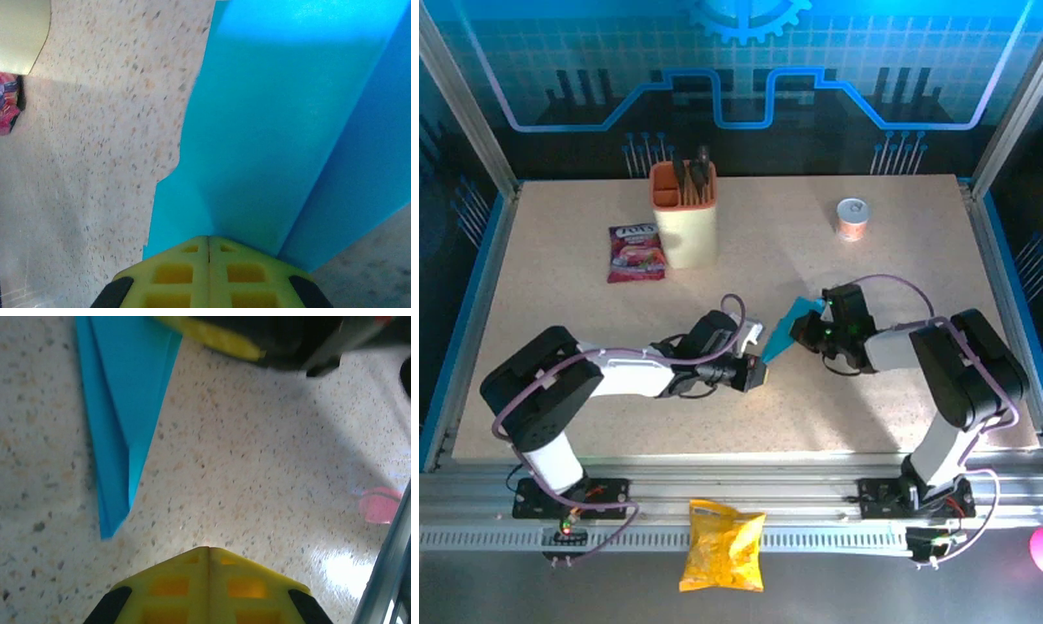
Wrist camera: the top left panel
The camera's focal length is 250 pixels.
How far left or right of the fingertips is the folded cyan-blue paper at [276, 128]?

0.018m to the right.

